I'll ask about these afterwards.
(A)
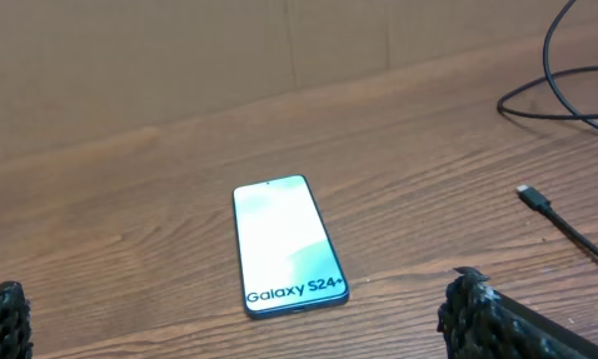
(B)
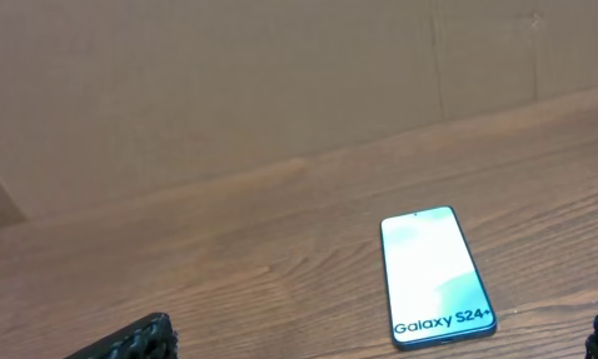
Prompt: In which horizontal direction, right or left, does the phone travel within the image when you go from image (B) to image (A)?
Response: Left

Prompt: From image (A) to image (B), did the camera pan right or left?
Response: Left

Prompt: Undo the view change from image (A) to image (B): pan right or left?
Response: Right

